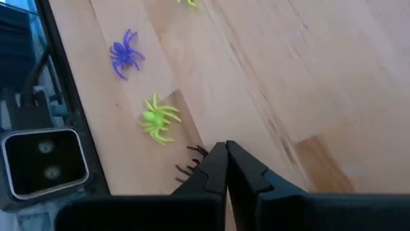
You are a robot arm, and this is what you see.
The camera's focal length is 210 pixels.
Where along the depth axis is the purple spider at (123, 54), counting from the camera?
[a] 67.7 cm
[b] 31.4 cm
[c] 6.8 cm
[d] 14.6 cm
[d] 14.6 cm
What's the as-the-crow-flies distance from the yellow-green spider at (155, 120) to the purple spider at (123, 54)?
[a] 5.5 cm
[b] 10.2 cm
[a] 5.5 cm
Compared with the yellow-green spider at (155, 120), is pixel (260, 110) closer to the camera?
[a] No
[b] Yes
[b] Yes
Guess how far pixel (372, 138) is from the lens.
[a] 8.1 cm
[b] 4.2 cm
[a] 8.1 cm
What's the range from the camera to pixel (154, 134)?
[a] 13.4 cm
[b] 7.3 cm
[a] 13.4 cm
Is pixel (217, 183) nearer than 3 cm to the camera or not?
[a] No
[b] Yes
[a] No
